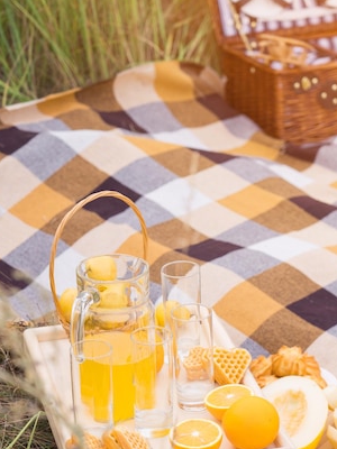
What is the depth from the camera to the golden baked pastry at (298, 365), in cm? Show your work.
Edges: (271, 368), (325, 381)
Physical span across the line of sight: about 12.1 cm
Span in the image = sqrt((325 - 271)^2 + (381 - 368)^2) = 56 px
Focal length: about 950 px
Distance = focal length * physical span / span in the image = 950 * 12.1 / 56 = 205.3 cm
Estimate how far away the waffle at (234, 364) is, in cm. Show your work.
Edges: (213, 362), (251, 362)
Physical span across the line of sight: about 7.2 cm
Span in the image = 251 - 213 = 38 px
Distance = focal length * physical span / span in the image = 950 * 7.2 / 38 = 180.0 cm
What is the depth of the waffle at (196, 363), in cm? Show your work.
Edges: (196, 346), (196, 381)
Physical span across the line of sight: about 6.3 cm
Span in the image = 381 - 346 = 35 px
Distance = focal length * physical span / span in the image = 950 * 6.3 / 35 = 171.0 cm
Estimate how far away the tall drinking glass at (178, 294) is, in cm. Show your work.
Edges: (166, 263), (166, 324)
Physical span across the line of sight: about 12.0 cm
Span in the image = 324 - 263 = 61 px
Distance = focal length * physical span / span in the image = 950 * 12.0 / 61 = 186.9 cm
